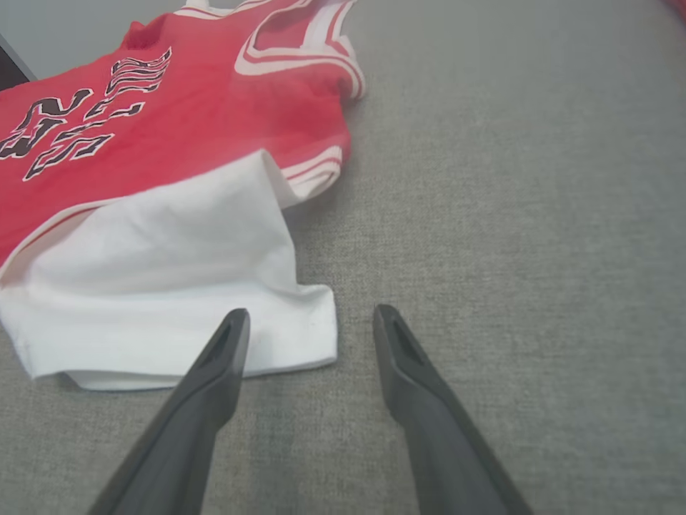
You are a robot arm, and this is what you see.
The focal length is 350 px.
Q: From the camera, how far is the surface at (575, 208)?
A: Approx. 4.4 inches.
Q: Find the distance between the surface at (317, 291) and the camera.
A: Approx. 4.2 inches.
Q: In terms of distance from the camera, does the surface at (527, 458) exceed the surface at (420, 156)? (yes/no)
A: No.
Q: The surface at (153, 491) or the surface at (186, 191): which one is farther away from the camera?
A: The surface at (186, 191).
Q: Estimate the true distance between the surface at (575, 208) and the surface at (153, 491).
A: Approx. 5.0 inches.
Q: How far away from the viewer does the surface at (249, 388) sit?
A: Approx. 4.1 inches.
